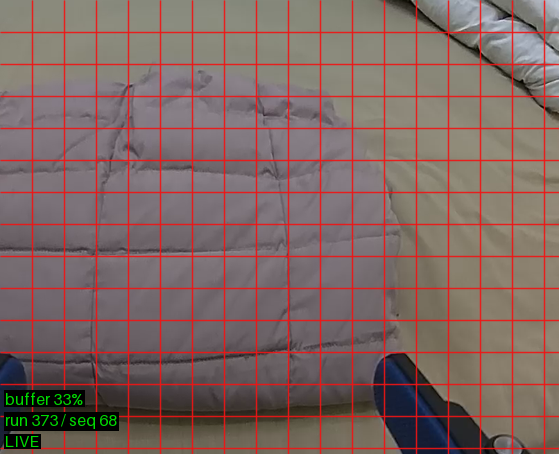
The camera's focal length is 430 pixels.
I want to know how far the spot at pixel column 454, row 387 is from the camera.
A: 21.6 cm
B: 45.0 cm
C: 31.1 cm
C
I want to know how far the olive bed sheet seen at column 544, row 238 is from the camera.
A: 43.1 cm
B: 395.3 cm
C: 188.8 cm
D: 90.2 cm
A
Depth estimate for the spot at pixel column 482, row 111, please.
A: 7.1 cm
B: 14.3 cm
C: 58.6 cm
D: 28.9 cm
C
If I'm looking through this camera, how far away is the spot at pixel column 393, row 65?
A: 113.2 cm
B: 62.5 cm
B
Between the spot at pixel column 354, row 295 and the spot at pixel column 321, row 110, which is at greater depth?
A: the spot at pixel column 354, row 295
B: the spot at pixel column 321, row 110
B
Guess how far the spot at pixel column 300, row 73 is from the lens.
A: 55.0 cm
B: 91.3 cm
A
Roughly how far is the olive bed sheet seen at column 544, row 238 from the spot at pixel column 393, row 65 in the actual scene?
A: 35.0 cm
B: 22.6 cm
A
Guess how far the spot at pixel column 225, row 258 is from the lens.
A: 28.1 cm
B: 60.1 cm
A
